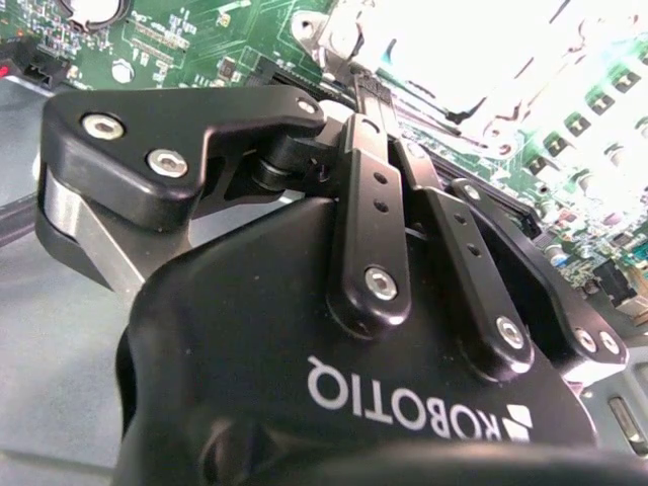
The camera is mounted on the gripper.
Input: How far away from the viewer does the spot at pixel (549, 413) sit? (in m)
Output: Roughly 0.068m.
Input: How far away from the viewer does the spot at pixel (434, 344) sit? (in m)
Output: Roughly 0.068m.
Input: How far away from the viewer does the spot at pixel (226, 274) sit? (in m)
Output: Roughly 0.061m.
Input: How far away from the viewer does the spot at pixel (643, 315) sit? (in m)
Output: Roughly 0.202m.
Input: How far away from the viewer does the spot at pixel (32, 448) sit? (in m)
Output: Roughly 0.081m.
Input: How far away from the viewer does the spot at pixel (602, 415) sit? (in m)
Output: Roughly 0.177m.
